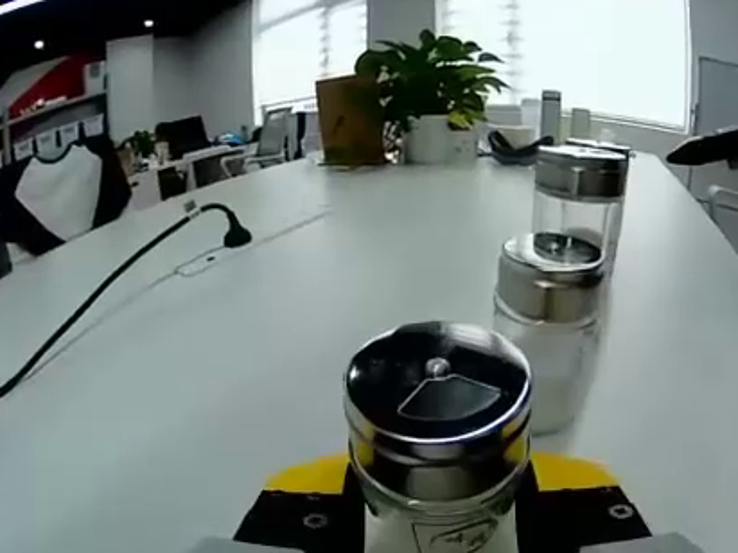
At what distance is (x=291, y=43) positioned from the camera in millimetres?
3225

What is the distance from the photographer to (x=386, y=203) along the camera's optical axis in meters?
0.571

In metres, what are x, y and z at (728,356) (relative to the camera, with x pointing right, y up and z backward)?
(0.241, -0.054, -0.165)

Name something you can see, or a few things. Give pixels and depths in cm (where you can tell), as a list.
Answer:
- small stand [237, 236]: 44.5 cm
- white table [180, 385]: 21.8 cm
- glass seasoning bottle [435, 435]

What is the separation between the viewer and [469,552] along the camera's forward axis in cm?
8.4

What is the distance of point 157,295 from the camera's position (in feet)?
1.149

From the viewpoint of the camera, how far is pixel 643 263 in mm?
309

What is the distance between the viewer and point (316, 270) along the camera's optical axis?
0.362m

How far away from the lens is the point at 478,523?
0.246 ft

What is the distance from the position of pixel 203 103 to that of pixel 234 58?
93.5 cm

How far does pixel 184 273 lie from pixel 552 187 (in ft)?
1.221

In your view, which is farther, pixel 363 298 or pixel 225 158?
pixel 225 158

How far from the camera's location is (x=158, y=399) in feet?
0.674

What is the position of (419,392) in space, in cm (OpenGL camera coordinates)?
(1.0, -2.4, -7.5)

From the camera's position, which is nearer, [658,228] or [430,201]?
[658,228]

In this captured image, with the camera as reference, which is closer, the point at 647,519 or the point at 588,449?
the point at 647,519

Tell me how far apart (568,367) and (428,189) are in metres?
0.548

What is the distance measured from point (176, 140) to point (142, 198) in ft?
2.486
